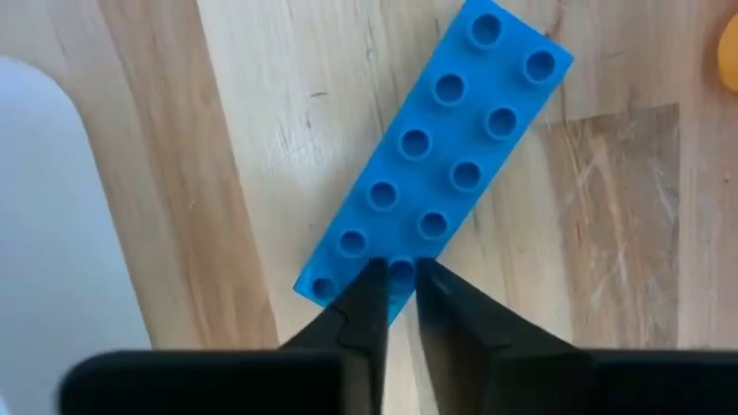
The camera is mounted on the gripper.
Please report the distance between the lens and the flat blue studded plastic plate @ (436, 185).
3.9 in.
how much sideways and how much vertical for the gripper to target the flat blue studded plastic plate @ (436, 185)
Right 0.3 in / up 1.1 in.
